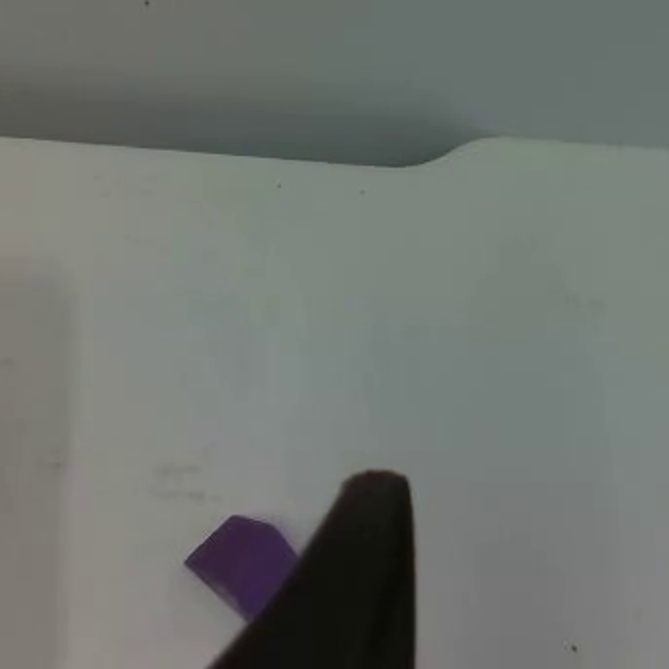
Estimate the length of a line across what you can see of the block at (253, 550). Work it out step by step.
Physical size ≈ 3.5 cm
Endpoints: (217, 592), (275, 526)
Size in pixels = √((275 - 217)² + (592 - 526)²) = 88 px
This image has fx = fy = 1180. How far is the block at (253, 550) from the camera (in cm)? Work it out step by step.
Distance = focal length × physical size / size in pixels = 1180 × 3.5 / 88 = 46.9 cm
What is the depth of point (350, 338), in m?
0.59
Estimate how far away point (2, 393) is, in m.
0.56
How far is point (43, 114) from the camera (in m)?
0.69
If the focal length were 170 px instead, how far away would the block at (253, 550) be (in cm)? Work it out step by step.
Distance = focal length × physical size / size in pixels = 170 × 3.5 / 88 = 6.8 cm
